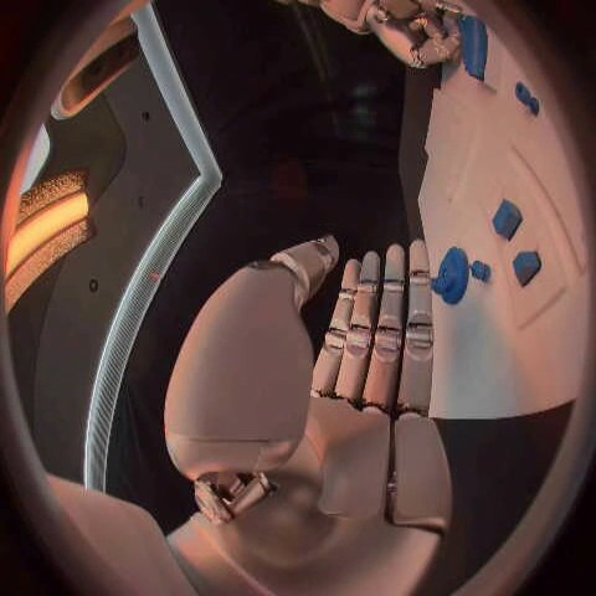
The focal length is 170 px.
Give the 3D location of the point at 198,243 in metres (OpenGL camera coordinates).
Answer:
(-0.841, 0.361, -1.205)

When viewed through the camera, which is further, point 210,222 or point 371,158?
point 210,222

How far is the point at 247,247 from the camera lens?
3.316ft

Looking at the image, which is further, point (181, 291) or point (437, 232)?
point (181, 291)

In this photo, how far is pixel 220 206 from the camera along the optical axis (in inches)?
50.63

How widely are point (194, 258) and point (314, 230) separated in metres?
0.951

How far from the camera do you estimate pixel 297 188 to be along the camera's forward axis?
1058 mm

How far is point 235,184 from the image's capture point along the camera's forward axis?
1339 millimetres

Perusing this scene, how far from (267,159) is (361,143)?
2.535 feet

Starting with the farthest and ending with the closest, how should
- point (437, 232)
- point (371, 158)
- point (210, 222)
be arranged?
point (210, 222) → point (371, 158) → point (437, 232)

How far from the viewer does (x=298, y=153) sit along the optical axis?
108.9 cm

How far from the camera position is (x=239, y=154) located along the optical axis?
4.123ft

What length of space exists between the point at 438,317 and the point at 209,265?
1.238 m

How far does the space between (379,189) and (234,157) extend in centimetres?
128.7

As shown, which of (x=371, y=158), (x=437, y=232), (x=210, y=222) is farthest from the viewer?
(x=210, y=222)

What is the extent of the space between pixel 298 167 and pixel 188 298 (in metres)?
1.126

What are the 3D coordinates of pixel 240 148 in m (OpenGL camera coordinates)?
(-0.531, 1.063, -1.205)

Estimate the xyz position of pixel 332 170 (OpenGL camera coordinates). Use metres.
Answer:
(0.217, 0.705, -1.019)

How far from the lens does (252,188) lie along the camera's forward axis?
1224 millimetres

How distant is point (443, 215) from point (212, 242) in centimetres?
131.8

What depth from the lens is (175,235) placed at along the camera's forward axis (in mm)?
1235

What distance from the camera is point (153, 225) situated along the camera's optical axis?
3.667 feet
